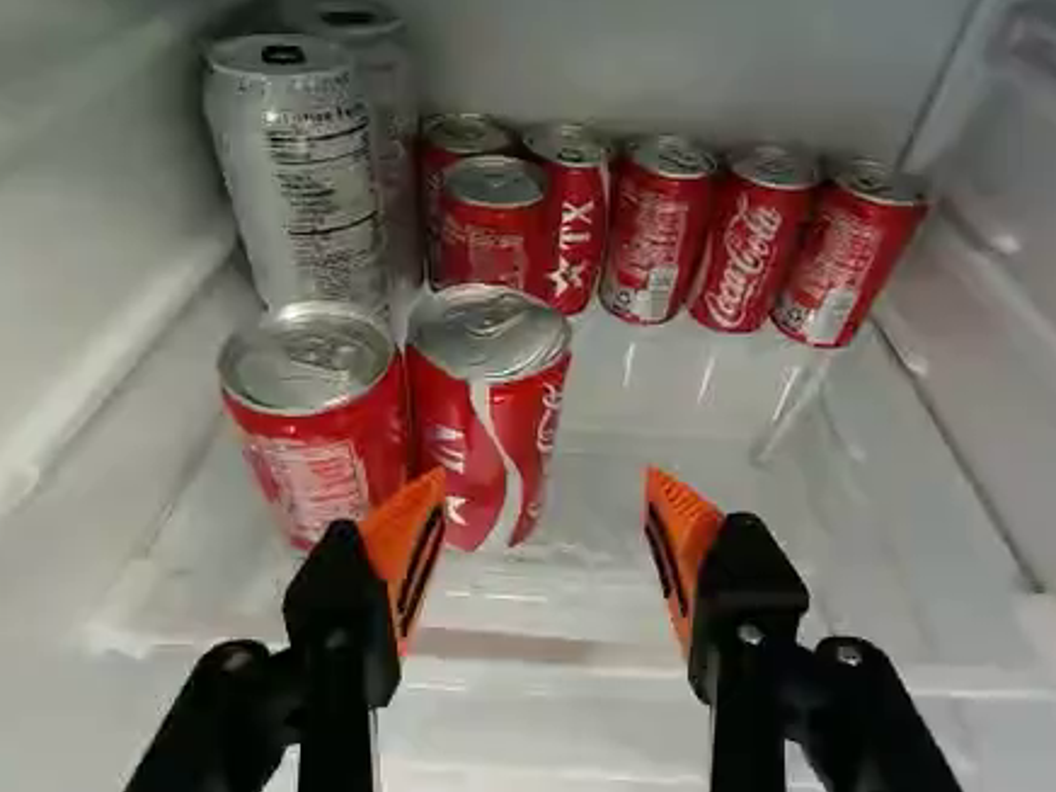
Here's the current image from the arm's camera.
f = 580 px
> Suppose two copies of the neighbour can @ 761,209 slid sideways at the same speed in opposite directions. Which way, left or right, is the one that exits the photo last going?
left
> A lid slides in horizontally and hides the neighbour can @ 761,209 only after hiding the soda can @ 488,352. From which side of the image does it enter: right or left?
left
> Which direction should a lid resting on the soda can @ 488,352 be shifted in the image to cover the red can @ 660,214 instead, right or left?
right
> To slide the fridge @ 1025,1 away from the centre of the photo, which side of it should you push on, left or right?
left
